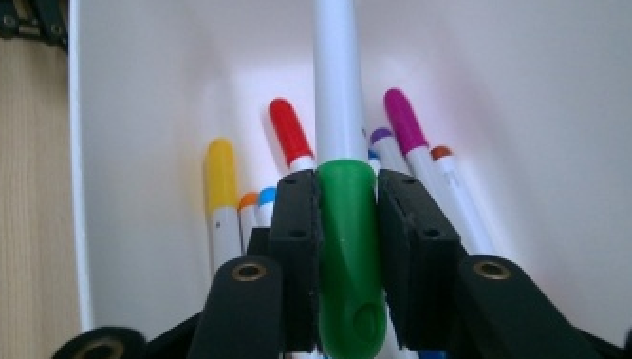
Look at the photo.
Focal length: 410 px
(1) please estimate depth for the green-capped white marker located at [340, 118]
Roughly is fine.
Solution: around 12 centimeters
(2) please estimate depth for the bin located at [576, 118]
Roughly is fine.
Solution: around 18 centimeters
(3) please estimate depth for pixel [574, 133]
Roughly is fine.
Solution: around 18 centimeters
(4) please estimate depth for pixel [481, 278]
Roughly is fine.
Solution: around 7 centimeters
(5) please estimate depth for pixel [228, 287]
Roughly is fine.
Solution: around 7 centimeters
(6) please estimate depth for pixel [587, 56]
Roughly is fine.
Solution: around 17 centimeters
